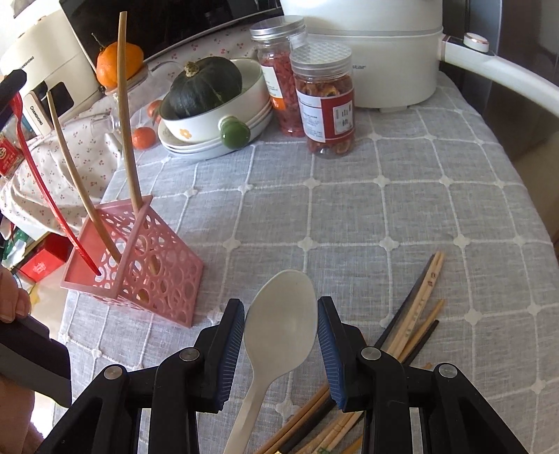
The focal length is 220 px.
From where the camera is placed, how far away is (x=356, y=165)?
10.33 inches

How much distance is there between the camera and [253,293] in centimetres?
21.4

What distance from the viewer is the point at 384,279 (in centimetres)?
19.5

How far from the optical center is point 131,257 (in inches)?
5.66

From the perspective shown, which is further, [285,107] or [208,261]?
[285,107]

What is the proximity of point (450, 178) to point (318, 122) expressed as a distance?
0.154 meters

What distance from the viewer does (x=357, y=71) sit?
0.807 ft

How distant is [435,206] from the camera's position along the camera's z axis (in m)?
0.215

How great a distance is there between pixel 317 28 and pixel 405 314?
30.1 cm

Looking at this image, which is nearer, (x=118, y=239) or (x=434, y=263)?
(x=434, y=263)

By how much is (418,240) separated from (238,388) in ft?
0.644

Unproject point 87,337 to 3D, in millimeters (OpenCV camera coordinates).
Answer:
(-230, 123, 221)

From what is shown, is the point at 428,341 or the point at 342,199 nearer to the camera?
the point at 428,341

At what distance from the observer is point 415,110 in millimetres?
288

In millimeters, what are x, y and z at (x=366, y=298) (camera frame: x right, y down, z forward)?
(68, 51, 191)

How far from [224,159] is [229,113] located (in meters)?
0.063

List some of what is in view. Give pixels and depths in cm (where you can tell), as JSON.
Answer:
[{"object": "pink holder", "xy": [140, 265], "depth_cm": 15.8}, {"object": "white cooker", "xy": [370, 52], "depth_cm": 22.0}, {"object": "table", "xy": [402, 196], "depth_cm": 23.0}, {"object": "white spoon", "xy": [281, 325]}]

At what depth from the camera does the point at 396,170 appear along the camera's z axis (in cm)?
24.6
